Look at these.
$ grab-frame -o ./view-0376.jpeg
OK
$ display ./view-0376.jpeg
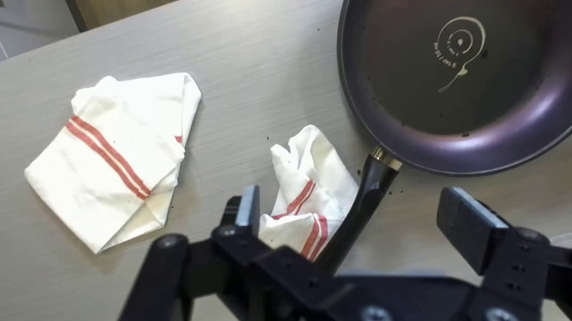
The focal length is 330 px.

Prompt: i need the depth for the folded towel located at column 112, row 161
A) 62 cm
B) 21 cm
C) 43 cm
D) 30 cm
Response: C)

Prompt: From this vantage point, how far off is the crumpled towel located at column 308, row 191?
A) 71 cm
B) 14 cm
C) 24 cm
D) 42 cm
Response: D)

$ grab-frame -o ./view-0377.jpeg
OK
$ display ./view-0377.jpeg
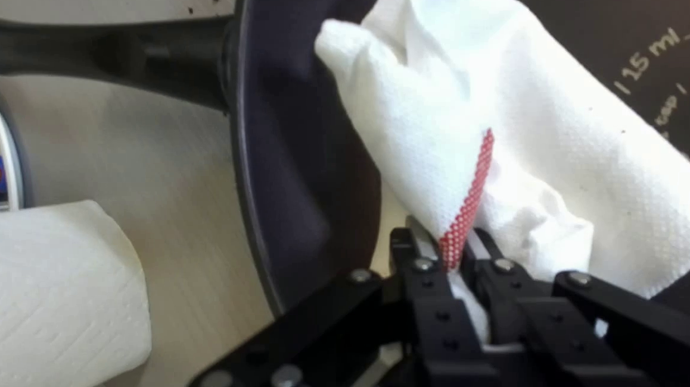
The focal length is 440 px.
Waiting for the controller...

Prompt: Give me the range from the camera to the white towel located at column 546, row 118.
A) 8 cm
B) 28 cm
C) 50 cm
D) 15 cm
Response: D)

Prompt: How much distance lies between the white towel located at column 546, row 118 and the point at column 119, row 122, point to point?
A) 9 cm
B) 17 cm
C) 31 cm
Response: C)

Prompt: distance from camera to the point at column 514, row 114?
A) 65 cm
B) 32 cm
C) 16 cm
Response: C)

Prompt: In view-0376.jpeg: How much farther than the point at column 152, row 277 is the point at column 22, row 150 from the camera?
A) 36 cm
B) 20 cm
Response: A)

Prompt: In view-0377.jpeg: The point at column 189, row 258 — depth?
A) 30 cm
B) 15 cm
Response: A)

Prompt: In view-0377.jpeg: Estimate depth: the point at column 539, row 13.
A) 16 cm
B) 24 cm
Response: A)

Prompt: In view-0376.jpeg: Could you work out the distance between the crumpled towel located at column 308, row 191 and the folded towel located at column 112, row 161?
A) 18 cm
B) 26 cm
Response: B)

